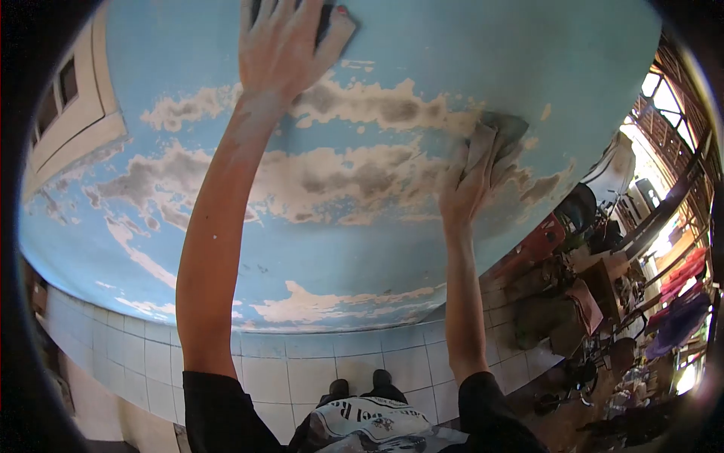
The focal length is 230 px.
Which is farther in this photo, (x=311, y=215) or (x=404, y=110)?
(x=311, y=215)

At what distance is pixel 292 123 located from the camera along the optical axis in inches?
9.17

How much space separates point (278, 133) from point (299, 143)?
0.096 ft

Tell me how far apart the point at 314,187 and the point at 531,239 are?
6.658 ft

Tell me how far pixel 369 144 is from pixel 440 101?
0.104 meters

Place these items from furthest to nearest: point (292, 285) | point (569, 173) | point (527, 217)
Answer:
point (292, 285) > point (527, 217) > point (569, 173)

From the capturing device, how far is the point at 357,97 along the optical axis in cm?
22.0

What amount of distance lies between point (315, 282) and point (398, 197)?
1.218 feet

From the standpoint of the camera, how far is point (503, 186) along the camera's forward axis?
384 millimetres

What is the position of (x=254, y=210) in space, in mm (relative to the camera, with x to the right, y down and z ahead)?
(-194, -34, 341)

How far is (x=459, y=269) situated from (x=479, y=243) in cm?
31.1

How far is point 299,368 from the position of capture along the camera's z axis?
3.876 ft

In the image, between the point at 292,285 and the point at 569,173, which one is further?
the point at 292,285

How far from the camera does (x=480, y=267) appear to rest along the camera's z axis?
747 mm

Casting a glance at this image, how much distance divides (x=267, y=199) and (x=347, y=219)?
143 mm

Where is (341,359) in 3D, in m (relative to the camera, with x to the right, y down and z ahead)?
(-0.205, 0.782, 1.258)

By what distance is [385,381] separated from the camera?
47.69 inches

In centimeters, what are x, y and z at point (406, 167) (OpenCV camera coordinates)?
(4.5, -9.1, 31.9)

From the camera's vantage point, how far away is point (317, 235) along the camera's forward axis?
17.30 inches

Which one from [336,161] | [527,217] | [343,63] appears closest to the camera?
[343,63]

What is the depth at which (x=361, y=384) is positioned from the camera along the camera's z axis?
1.190 metres

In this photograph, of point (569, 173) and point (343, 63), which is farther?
point (569, 173)

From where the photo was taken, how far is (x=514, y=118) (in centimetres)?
25.5
